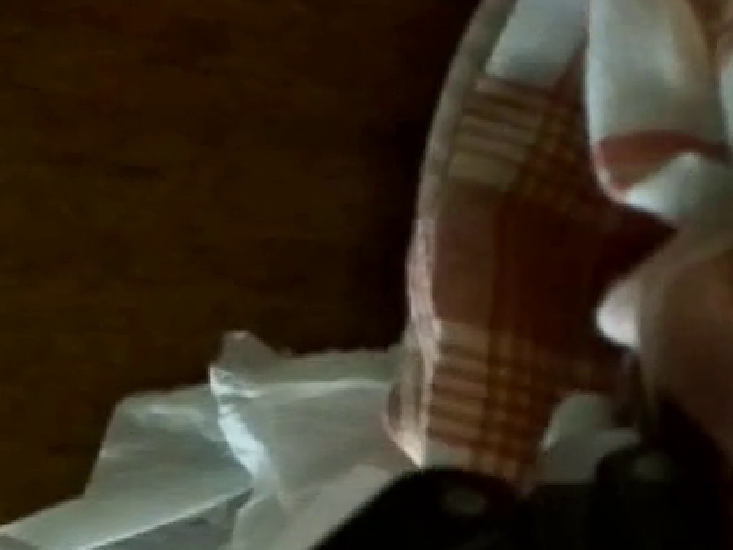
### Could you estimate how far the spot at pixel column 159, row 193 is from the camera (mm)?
around 217 millimetres

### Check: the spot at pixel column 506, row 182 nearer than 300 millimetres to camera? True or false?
true

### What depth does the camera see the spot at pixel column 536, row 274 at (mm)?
around 169 millimetres

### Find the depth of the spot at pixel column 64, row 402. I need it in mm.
around 229 millimetres

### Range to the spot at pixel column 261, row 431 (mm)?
around 223 millimetres

